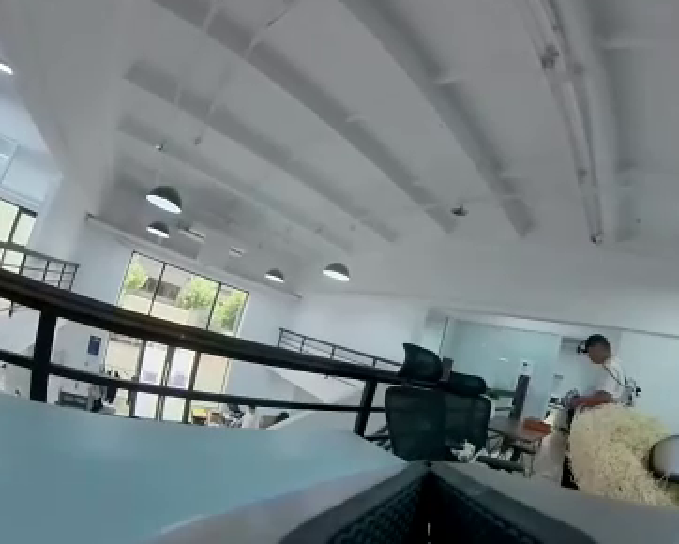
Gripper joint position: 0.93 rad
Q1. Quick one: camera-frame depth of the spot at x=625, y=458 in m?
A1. 0.08

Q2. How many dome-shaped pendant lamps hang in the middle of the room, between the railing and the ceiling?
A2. There are four dome-shaped pendant lamps.

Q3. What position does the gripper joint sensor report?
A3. The gripper joint is at 0.93 rad.

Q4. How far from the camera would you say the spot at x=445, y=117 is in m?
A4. 2.65

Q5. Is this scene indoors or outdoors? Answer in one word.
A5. Indoors

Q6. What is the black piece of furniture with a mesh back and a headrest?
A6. An office chair

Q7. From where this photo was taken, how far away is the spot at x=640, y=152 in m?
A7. 1.69

